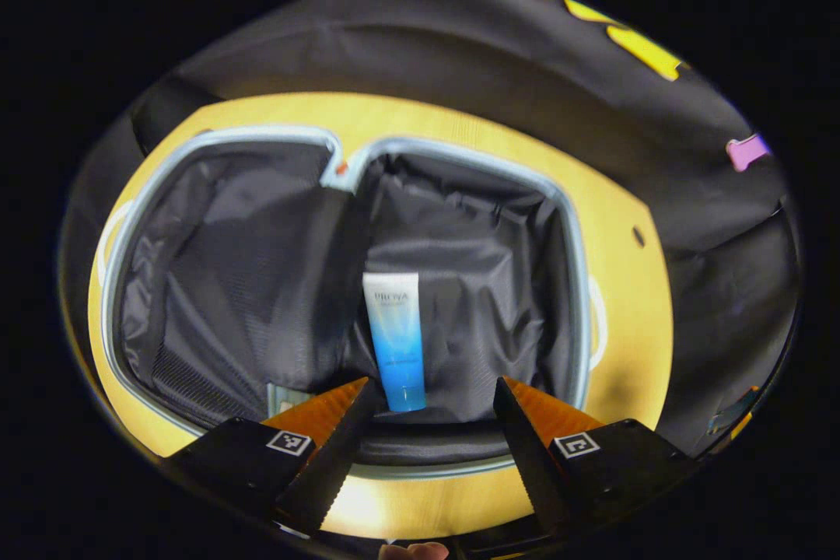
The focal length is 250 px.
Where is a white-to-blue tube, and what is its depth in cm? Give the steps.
Pixel: (390, 288)
Opposite edges: (373, 342), (421, 339)
Size in the image = sqrt((421 - 373)**2 + (342 - 339)**2) = 48 px
True size ~ 3.8 cm
Distance = focal length * true size / size in the image = 250 * 3.8 / 48 = 19.8 cm
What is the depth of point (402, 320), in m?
0.20
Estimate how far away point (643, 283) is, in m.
0.37
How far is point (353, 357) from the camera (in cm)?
18.2
